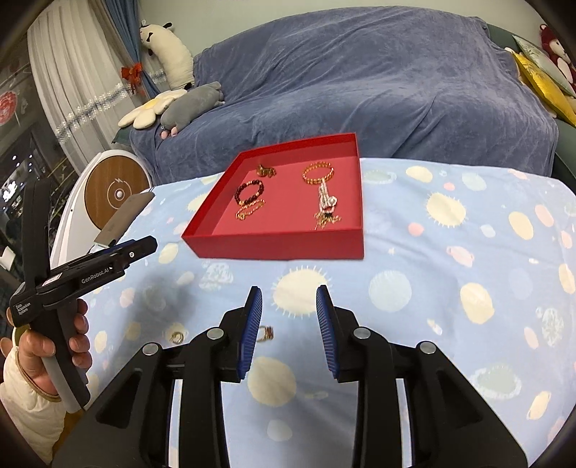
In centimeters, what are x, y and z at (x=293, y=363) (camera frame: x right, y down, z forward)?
(0.5, 12.1, 18.3)

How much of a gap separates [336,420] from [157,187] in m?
0.706

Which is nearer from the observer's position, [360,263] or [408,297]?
[408,297]

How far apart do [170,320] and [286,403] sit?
0.609ft

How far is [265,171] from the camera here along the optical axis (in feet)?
1.381

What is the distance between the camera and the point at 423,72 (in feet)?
2.196

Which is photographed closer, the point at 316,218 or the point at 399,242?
the point at 399,242

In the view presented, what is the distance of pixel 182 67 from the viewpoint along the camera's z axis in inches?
49.27

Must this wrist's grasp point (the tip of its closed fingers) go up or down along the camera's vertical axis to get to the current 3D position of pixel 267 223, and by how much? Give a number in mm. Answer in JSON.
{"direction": "up", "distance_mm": 52}

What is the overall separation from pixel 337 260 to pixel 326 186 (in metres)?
0.124

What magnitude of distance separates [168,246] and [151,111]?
1194 millimetres

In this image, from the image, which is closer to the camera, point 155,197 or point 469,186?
point 469,186

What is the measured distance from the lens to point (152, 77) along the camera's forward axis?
1292 mm

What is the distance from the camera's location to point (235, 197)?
0.396 m

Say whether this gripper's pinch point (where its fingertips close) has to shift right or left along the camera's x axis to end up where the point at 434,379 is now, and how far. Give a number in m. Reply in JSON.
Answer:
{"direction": "right", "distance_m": 0.046}

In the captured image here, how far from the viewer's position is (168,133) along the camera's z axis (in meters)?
1.082

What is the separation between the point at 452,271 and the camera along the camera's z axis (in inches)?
7.46

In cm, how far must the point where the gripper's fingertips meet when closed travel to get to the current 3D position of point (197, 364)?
7.7

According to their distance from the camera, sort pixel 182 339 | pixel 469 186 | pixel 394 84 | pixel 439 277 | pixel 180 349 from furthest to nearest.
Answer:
pixel 394 84, pixel 469 186, pixel 182 339, pixel 439 277, pixel 180 349

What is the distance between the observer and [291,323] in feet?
0.697

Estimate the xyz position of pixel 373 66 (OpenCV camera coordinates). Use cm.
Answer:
(41.0, -80.3, 77.5)

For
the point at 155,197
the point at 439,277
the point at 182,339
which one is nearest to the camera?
the point at 439,277

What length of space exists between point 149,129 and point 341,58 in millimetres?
1147

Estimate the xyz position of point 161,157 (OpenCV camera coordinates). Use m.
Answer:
(-0.719, -0.433, 1.062)

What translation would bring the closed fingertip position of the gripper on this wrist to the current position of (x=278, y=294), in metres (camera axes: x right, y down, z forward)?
(-0.012, 0.031, 0.112)

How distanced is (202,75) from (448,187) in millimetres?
1687

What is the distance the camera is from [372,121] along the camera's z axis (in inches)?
25.76
